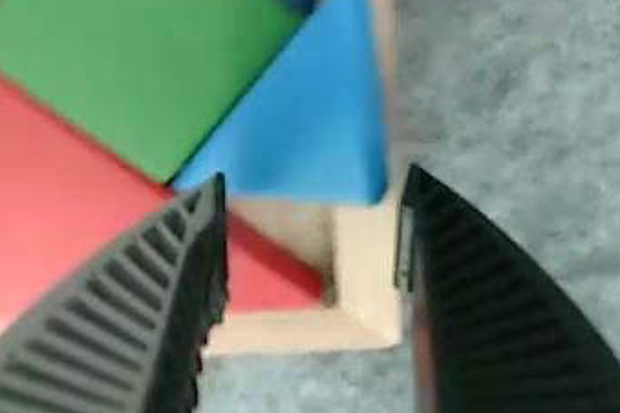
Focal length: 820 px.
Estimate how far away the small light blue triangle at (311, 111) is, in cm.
12.9
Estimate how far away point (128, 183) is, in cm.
13.6
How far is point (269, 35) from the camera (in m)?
0.13
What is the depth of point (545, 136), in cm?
13.7
